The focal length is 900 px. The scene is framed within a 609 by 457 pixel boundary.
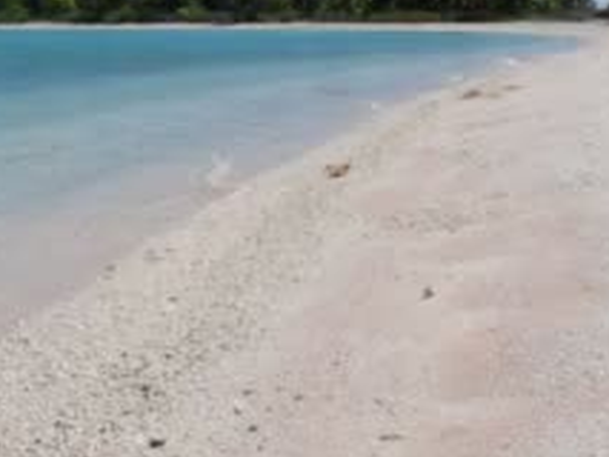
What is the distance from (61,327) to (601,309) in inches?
119

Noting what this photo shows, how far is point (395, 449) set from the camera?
10.2 ft

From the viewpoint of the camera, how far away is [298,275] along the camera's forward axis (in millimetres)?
5515

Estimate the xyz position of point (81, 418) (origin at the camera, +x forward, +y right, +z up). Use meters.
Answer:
(3.98, -0.96, -0.82)

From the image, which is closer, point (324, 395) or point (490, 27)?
point (324, 395)

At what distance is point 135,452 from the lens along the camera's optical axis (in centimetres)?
352

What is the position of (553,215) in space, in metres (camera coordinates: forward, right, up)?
(5.50, 1.55, 0.08)

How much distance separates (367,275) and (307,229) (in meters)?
1.48

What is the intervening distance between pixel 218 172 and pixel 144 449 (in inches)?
273

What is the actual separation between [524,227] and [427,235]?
68 cm

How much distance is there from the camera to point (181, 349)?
15.2 feet

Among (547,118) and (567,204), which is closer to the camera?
(567,204)

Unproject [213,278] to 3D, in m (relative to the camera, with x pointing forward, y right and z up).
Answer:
(5.83, -0.58, -0.32)

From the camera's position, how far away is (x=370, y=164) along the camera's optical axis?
9196 millimetres

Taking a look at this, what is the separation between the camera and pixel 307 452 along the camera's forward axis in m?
3.25

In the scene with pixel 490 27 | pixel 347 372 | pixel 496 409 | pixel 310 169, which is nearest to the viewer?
pixel 496 409

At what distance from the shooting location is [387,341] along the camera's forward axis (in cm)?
413

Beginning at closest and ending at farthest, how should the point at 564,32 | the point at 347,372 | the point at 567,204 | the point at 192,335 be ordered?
the point at 347,372, the point at 192,335, the point at 567,204, the point at 564,32

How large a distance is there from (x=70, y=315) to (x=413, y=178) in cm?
356

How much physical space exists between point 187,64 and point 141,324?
2922cm

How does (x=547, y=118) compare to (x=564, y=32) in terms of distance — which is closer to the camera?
(x=547, y=118)

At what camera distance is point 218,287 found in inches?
221

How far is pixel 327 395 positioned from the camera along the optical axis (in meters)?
3.70
